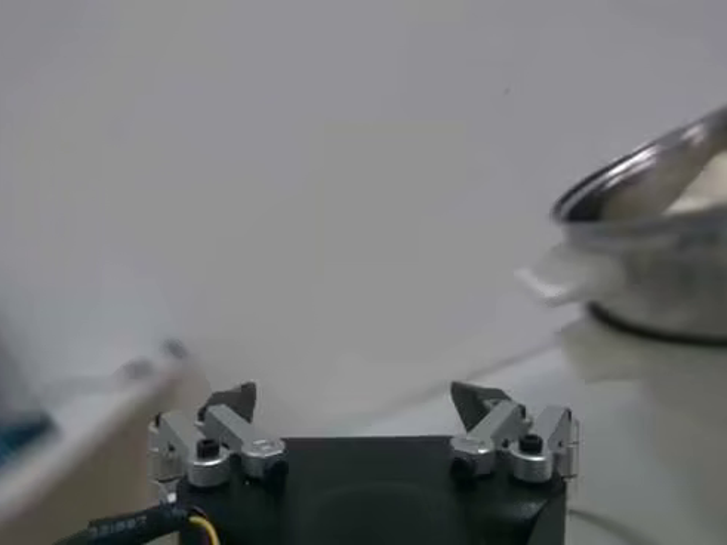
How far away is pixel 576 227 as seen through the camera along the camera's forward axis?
30.3cm

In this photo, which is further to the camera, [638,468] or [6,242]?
[6,242]

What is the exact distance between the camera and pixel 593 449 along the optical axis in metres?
0.45

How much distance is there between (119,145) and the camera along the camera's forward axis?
2.126 ft

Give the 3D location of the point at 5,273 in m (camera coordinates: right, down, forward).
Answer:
(-0.549, 0.001, 0.702)

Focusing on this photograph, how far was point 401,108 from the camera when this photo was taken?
61.2 cm

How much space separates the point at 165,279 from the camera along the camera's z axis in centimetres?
68.3

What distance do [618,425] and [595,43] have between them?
0.42 meters

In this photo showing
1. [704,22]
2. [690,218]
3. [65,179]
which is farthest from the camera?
[65,179]

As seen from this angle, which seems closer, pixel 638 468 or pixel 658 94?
pixel 638 468

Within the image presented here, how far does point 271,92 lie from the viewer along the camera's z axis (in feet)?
2.03

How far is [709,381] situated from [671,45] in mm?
465

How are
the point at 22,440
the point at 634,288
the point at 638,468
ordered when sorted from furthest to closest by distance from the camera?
the point at 22,440 > the point at 638,468 > the point at 634,288

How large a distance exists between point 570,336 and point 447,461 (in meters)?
0.24

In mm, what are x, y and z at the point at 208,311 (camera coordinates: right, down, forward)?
(-225, 56, 687)

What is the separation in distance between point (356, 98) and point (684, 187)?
0.37 m

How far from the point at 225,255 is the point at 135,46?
0.30 metres

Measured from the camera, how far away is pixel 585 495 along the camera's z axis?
40.0 centimetres

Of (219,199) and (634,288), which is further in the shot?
(219,199)

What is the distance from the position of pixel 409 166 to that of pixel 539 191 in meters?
0.16

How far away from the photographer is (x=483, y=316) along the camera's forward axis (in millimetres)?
660

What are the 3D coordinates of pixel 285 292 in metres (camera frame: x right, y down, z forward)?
(-0.111, 0.028, 0.673)

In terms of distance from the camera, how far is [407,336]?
673mm
